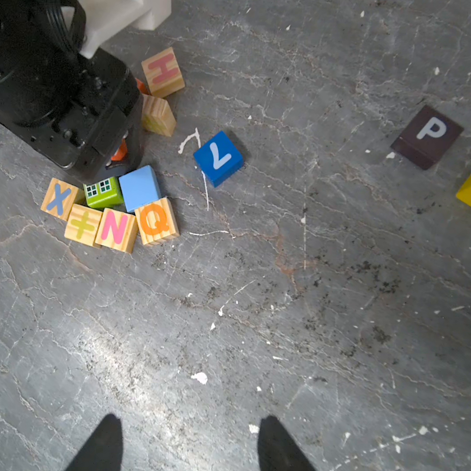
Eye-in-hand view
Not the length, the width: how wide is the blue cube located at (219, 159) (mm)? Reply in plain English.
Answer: Something like 31 mm.
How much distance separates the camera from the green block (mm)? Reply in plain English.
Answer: Looks like 250 mm.
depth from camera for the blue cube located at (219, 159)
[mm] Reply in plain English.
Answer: 237 mm or so.
